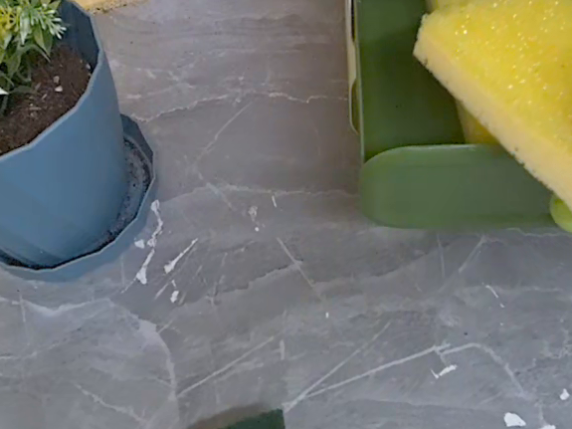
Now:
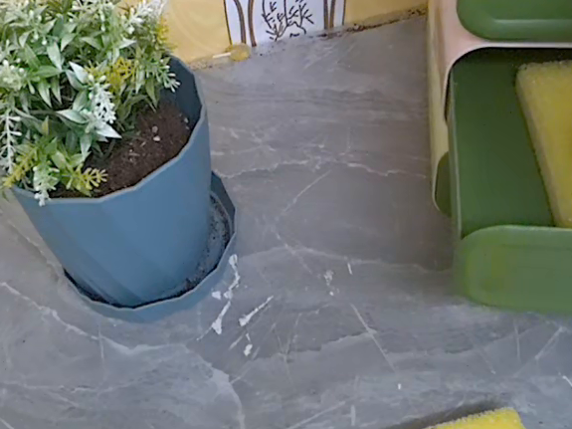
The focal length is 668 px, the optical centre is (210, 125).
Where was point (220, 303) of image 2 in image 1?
[144, 251]
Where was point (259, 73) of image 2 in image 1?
[174, 7]
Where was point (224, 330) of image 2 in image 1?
[149, 280]
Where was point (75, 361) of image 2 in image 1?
out of view
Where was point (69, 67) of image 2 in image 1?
out of view
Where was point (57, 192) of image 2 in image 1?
out of view
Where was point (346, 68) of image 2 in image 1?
out of view
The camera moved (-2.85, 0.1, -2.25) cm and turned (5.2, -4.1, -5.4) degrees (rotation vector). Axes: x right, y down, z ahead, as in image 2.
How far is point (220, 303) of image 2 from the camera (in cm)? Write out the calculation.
In image 1: (144, 251)
Lens distortion: small, but non-square pixels can throw off triangulation
Depth: about 46.2 cm
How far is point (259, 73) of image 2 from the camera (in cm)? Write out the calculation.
In image 1: (174, 7)
Lens distortion: small, but non-square pixels can throw off triangulation
Depth: about 63.8 cm
